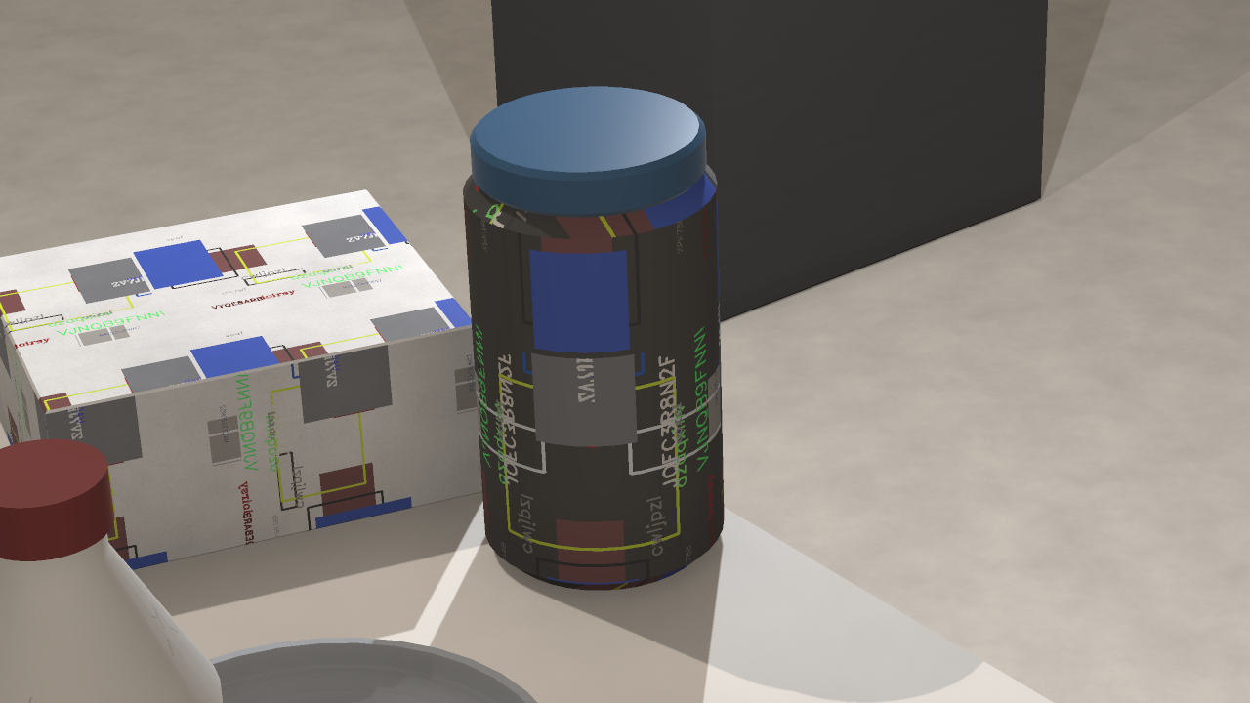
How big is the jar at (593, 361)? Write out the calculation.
Actual span ≈ 16.3 cm
Edge pixels: (588, 87), (598, 589)
Apparent span = √((598 − 588)² + (589 − 87)²) = 502 px
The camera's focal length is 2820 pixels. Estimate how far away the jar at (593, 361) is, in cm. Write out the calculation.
Depth = focal length × actual span ÷ apparent span = 2820 × 16.3 ÷ 502 = 91.6 cm
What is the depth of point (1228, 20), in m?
3.23
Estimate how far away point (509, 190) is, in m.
0.86
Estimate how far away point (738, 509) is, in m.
2.27
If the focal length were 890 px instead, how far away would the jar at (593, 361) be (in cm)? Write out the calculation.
Depth = focal length × actual span ÷ apparent span = 890 × 16.3 ÷ 502 = 28.9 cm
